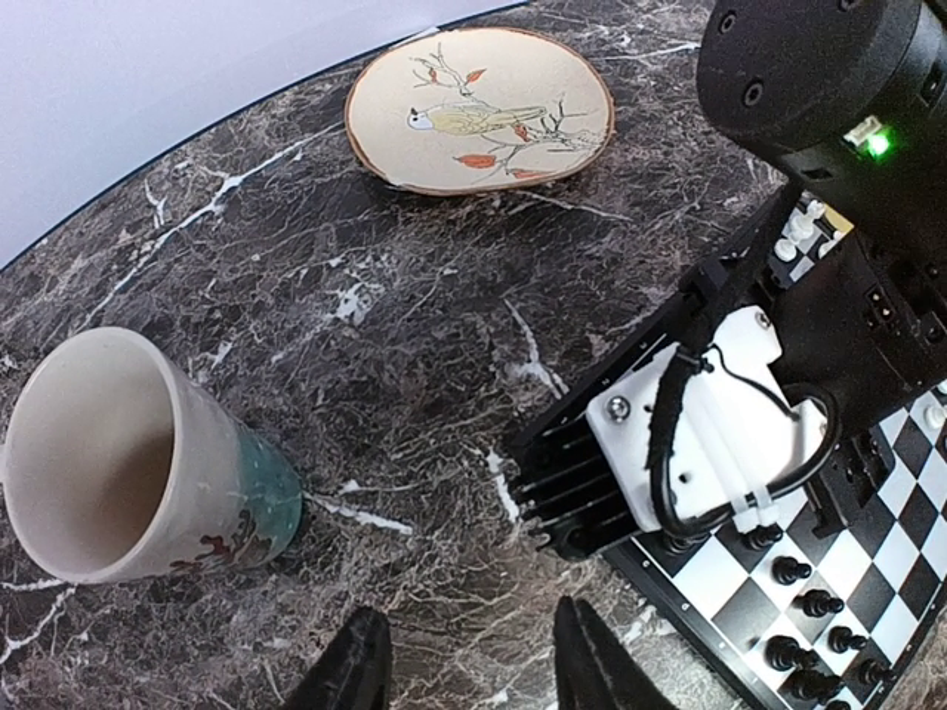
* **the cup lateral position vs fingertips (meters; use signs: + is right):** -0.163
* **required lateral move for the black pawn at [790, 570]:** right
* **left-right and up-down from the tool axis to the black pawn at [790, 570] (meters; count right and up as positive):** 0.166, -0.097
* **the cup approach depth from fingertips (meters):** 0.102
